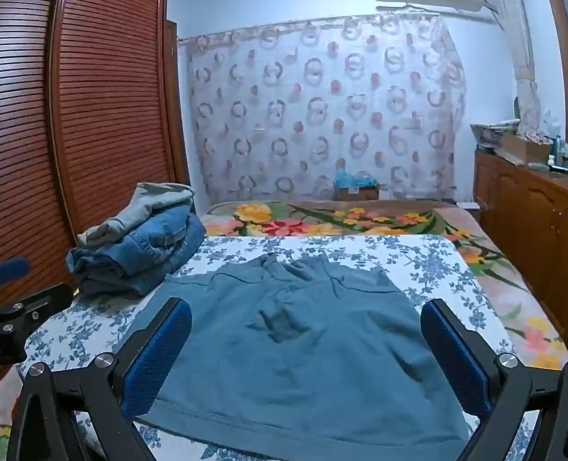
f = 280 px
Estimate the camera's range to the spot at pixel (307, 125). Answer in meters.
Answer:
1.634 meters
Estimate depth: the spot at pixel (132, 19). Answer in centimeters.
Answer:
87.7 centimeters
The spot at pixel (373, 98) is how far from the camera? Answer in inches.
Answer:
57.2 inches
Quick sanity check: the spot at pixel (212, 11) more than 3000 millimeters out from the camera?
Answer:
no
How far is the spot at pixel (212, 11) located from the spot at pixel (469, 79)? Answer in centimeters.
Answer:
173.0 centimeters
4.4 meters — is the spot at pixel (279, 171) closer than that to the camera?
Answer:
yes
